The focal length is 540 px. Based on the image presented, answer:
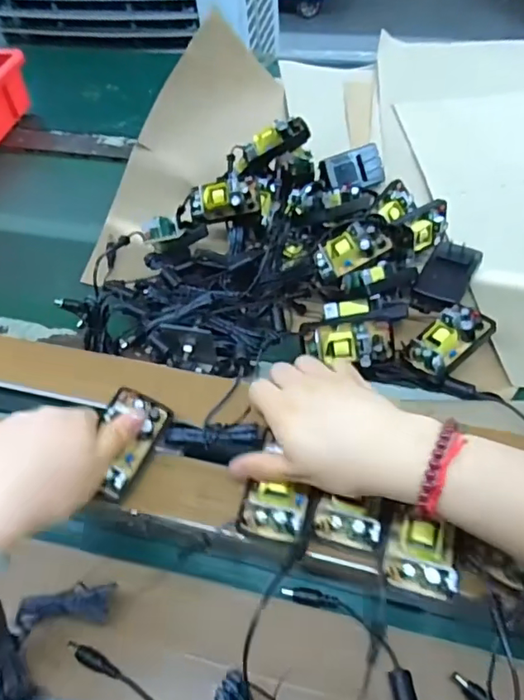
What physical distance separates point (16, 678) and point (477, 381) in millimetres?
429

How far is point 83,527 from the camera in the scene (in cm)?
38.1

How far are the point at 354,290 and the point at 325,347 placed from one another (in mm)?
73

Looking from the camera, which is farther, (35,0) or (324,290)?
(35,0)

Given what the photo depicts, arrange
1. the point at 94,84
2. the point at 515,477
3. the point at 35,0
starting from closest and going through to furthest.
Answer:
the point at 515,477, the point at 94,84, the point at 35,0

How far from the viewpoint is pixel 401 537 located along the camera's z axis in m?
0.35

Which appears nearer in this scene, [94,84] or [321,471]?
[321,471]

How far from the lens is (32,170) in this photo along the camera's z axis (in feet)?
2.57

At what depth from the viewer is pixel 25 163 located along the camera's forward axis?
788 mm

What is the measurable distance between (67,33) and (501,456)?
3.935ft

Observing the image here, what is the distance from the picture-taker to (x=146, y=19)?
106.2cm

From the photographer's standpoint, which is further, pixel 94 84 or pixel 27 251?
pixel 94 84

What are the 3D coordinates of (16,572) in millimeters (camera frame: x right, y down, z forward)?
(-255, 230, 558)

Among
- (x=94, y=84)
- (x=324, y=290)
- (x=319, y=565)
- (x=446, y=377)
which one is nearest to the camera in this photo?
(x=319, y=565)

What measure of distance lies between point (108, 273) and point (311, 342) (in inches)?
10.75

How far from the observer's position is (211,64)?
65.7cm

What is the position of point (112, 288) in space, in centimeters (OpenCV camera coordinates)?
(-16.0, -6.6, 57.9)

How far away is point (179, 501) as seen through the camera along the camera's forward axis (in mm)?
399

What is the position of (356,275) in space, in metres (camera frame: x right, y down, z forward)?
(0.090, -0.070, 0.512)

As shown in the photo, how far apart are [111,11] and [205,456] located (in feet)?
3.23

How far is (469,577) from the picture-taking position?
34.1 cm

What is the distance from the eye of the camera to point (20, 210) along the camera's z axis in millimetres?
754

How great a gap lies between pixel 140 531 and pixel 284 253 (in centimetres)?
31.4
